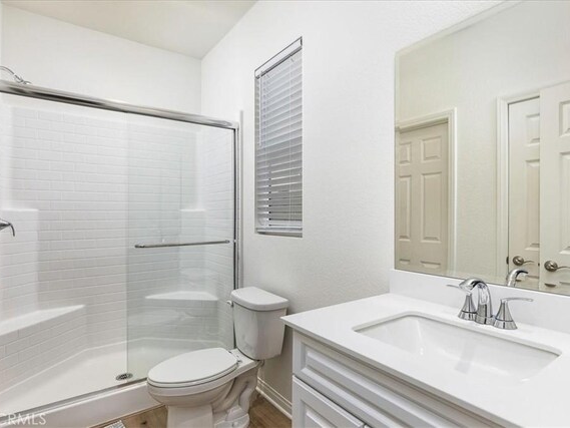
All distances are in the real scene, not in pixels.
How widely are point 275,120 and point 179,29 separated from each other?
4.18 ft

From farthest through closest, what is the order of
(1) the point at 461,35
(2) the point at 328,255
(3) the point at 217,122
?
(3) the point at 217,122 → (2) the point at 328,255 → (1) the point at 461,35

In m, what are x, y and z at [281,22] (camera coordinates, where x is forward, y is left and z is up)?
(2.01, 0.02, 1.17)

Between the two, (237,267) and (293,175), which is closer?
(293,175)

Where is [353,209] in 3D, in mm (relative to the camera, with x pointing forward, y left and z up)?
(1528, -320, 19)

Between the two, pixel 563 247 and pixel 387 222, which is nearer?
pixel 563 247

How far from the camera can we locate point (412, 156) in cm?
127

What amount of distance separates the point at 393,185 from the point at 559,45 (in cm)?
66

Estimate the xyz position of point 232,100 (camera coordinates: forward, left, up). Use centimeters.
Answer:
(260, 41, 89)

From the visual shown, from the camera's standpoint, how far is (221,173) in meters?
2.43

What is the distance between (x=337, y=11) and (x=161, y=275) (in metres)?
1.88

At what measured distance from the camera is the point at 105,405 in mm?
1939

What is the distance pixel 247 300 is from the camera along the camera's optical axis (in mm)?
1900

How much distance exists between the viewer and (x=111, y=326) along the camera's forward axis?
8.85 feet

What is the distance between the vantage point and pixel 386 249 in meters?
1.37

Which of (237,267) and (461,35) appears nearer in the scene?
(461,35)

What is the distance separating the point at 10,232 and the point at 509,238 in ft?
9.25

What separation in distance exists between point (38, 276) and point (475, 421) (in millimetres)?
2837

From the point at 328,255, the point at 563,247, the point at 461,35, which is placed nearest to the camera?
the point at 563,247

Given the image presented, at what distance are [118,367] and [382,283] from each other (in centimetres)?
200

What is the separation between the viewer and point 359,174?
1.50 m

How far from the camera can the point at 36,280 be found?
8.01ft

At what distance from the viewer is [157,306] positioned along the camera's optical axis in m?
2.20
